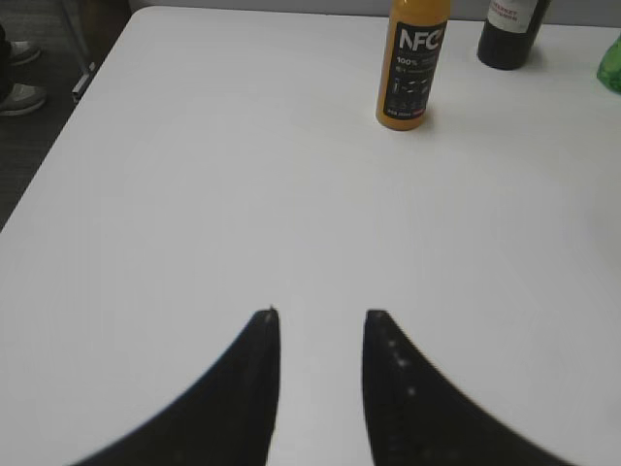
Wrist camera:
Am I, at my fingertips, closer than 550mm to the NFC orange juice bottle at pixel x=417, y=24?
1. No
2. Yes
Answer: 2.
